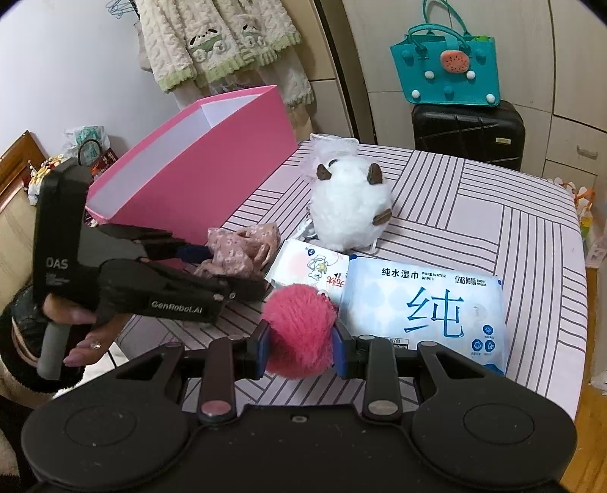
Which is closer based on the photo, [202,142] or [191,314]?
[191,314]

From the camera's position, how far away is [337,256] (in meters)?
0.219

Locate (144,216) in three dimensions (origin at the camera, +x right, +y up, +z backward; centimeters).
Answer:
(-15.6, 4.8, -25.3)

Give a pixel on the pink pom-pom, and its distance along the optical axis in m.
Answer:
(300,330), 0.129 m

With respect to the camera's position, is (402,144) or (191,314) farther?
(402,144)

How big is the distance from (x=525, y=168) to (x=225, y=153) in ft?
3.469

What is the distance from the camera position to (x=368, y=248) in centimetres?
24.9

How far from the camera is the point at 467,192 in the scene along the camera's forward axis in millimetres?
260

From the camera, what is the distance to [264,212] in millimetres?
334

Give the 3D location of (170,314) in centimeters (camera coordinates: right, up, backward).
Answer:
(-8.4, -3.4, -17.0)

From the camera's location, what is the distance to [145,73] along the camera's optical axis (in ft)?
3.458

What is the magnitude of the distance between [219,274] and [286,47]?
40.02 inches

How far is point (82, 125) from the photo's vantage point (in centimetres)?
93.3

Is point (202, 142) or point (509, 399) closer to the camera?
point (509, 399)

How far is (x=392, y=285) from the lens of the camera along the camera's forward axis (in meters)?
0.186

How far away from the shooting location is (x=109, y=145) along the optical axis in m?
1.021

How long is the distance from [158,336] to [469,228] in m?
0.326

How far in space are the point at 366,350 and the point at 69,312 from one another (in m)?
0.183
